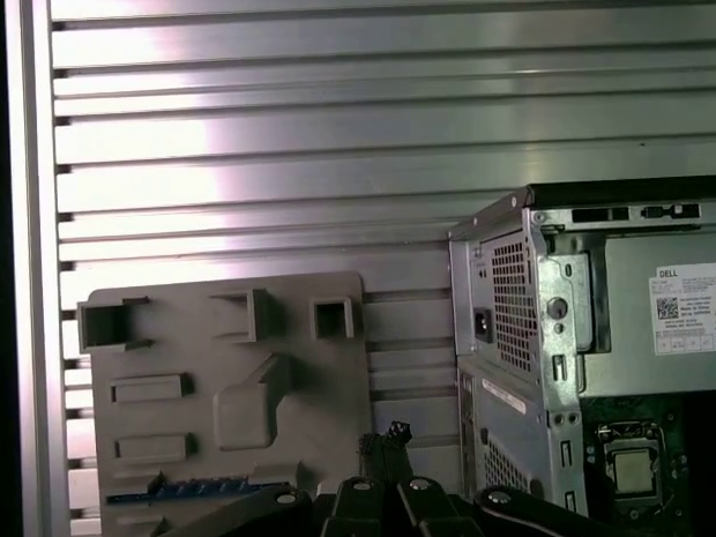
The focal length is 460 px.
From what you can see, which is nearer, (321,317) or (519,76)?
(321,317)

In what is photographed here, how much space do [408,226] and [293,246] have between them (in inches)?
3.72

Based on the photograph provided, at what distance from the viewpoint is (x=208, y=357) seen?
1.176 ft

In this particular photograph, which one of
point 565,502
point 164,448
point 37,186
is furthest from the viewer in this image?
point 37,186

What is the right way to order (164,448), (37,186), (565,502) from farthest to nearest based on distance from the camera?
(37,186), (164,448), (565,502)

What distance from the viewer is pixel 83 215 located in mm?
370

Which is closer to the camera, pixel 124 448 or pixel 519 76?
pixel 124 448

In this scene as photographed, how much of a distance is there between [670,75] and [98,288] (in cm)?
50.8

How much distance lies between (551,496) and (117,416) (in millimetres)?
317

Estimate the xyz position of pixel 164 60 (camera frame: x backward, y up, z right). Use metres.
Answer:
(-0.377, 0.172, -0.160)

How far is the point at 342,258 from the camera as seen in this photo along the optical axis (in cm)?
37.3

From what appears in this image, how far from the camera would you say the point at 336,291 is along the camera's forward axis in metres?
0.37

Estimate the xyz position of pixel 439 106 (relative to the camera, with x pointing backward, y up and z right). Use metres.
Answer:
(-0.381, 0.134, 0.067)

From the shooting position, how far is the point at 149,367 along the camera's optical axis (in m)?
0.36

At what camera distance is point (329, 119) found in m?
0.38

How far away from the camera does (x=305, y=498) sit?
10.2 cm

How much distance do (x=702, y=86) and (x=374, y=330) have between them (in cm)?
34.6

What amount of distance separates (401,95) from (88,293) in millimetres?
303

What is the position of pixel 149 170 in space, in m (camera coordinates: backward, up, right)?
(-0.372, 0.080, -0.171)

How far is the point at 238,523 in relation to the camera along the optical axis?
0.09m

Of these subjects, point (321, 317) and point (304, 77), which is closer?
point (321, 317)

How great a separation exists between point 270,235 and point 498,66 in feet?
0.77

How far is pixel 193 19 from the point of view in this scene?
378 millimetres
